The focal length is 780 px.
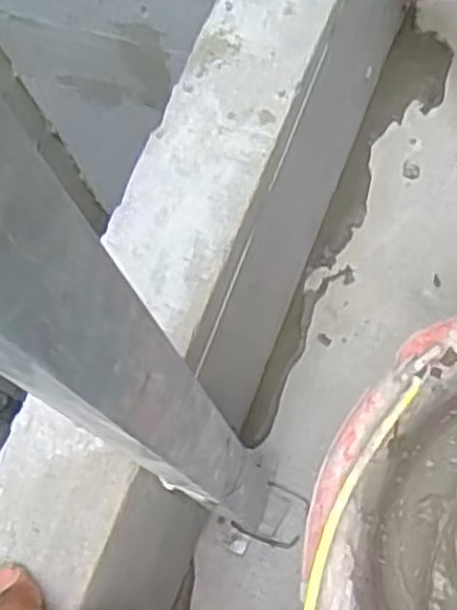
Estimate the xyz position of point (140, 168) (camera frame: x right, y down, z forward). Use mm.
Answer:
(-50, -80, 472)

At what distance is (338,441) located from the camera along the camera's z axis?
1.355 ft

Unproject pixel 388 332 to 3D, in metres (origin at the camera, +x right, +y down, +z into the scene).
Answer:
(0.131, 0.023, 0.623)

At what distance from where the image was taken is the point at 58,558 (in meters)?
0.396

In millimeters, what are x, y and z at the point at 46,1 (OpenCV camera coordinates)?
(-287, -487, 1328)

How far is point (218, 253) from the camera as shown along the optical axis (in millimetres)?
444

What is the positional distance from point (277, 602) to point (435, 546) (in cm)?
16.3

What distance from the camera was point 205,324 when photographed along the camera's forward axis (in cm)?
43.9

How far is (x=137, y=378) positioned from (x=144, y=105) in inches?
54.44

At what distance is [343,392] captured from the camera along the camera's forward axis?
24.03 inches

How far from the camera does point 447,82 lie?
2.276 ft

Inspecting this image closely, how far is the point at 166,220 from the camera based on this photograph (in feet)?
1.502

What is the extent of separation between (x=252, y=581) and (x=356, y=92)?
0.395 meters

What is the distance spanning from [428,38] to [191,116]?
1.094 ft

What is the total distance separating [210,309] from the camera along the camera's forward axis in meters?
0.440

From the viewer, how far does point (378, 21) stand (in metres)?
0.633
